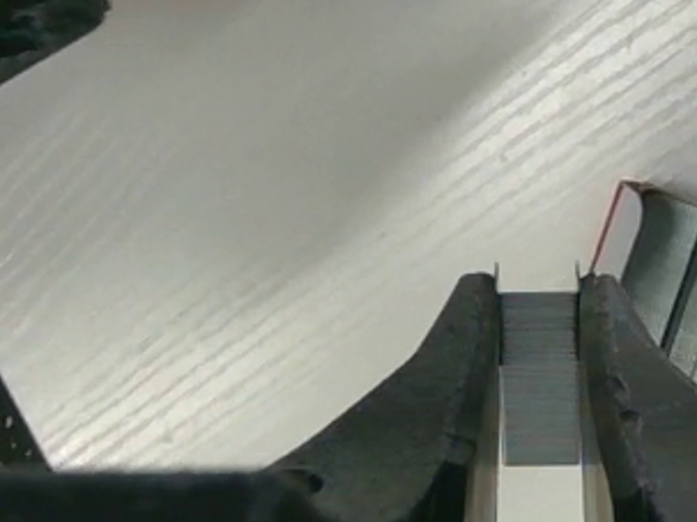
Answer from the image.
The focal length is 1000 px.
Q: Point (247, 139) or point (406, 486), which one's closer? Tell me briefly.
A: That would be point (406, 486).
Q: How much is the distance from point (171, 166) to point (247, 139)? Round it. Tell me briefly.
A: Straight line: 1 inch.
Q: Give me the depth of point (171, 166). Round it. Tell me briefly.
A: Looks like 10 inches.
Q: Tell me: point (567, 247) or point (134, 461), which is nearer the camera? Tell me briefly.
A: Point (567, 247), I think.
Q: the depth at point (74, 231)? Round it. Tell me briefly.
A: The camera is 11 inches from point (74, 231).
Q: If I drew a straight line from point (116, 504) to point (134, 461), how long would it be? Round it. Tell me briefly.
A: roughly 10 inches
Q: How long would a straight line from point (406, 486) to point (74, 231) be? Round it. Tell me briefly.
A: About 9 inches.
